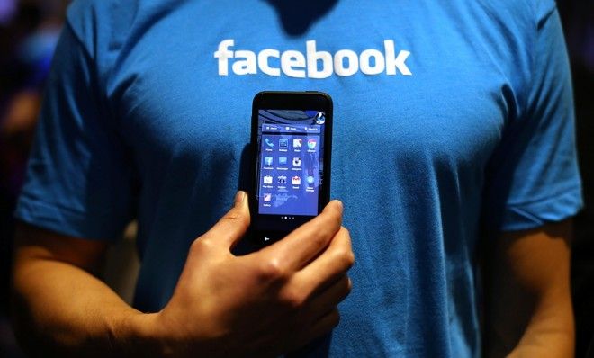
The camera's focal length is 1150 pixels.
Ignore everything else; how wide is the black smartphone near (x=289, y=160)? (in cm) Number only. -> 5.9
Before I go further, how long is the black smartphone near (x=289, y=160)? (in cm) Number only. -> 11.6
